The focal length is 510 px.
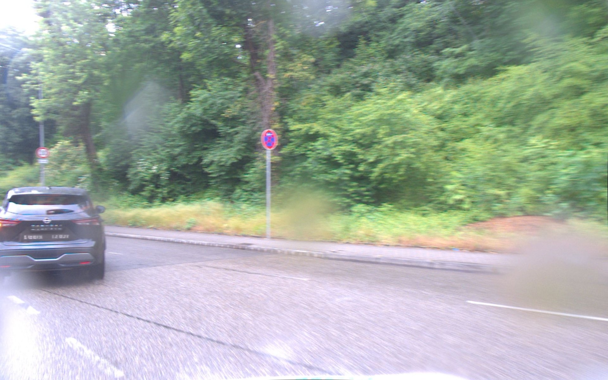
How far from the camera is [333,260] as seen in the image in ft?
39.1

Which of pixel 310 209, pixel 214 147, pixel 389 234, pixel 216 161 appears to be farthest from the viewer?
pixel 214 147

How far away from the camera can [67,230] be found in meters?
7.60

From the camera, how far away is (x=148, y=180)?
82.8 ft

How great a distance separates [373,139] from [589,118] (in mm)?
6458

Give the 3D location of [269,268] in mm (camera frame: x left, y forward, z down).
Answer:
(831, 10722, 1621)

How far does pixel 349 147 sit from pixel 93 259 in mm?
10851

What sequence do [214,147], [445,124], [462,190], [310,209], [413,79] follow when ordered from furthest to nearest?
1. [413,79]
2. [214,147]
3. [445,124]
4. [310,209]
5. [462,190]

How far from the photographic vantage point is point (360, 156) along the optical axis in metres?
16.6

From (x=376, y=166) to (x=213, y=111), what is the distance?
953cm

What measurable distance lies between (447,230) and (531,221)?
2.23 metres

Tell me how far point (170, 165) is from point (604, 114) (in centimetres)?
1867

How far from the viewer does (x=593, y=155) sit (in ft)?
45.7

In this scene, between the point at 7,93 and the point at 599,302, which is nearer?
the point at 599,302

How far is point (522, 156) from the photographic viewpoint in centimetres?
1670

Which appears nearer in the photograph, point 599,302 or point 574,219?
point 599,302

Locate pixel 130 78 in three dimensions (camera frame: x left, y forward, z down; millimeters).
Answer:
(12719, 36524, -7362)

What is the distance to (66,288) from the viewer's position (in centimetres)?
787

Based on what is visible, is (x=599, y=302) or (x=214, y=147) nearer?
(x=599, y=302)

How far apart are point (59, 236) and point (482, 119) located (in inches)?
632

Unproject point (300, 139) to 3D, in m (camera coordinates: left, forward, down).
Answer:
(0.35, 20.02, -1.77)

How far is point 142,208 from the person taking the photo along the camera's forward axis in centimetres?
2584

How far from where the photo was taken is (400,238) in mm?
13522
